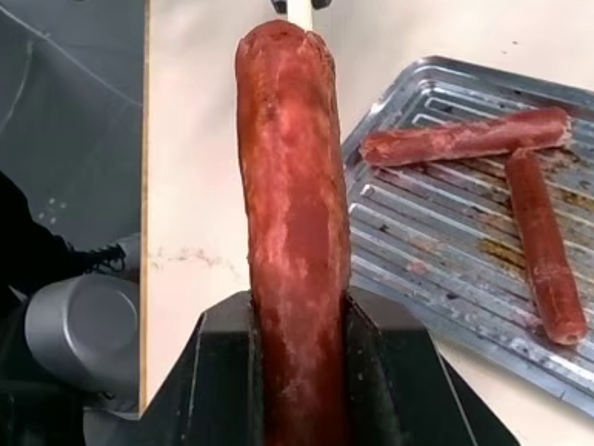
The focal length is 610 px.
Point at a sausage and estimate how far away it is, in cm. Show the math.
Pixel: (283, 65)
Edge pixels: (254, 307), (344, 300)
Apparent size = √((344 - 254)² + (307 - 300)²) = 90 px
Real size ≈ 1.3 cm
Depth = focal length × real size / apparent size = 610 × 1.3 / 90 = 8.8 cm
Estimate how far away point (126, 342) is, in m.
0.465
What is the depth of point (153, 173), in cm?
34.3
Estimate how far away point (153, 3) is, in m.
0.418
